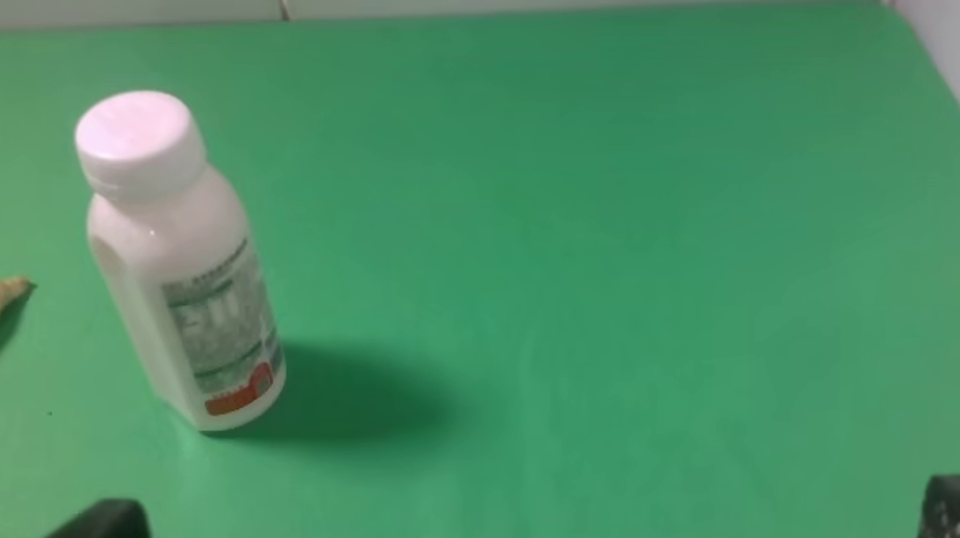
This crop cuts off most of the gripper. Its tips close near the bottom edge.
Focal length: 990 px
**Which way to the bottle from the tool tip, left or right? Tell me briefly.**
Left, as far as I can tell.

**How far does the camera sit from the bottle, in millimeters? Tell me briefly.**
Roughly 352mm.

